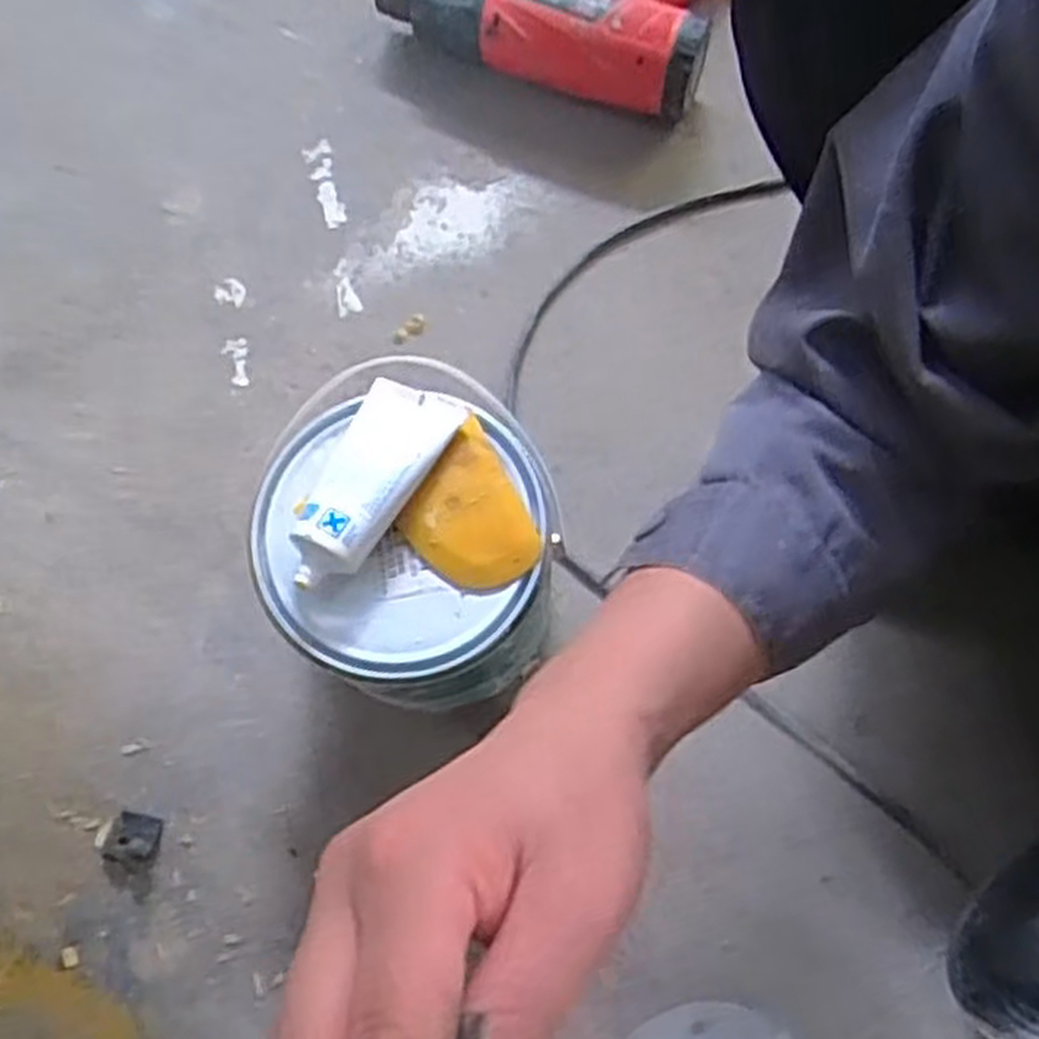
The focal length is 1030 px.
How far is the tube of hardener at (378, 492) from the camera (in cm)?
53.0
